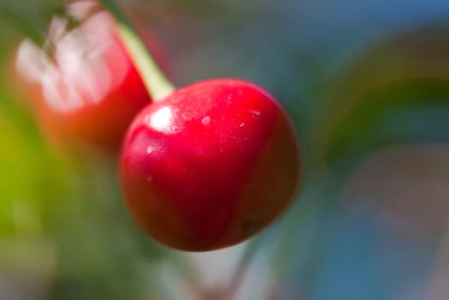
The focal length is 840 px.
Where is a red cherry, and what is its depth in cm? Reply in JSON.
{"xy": [210, 165], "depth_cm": 9.2}
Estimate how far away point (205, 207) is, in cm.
9.2
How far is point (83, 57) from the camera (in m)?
0.12
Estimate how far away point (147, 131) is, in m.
0.09
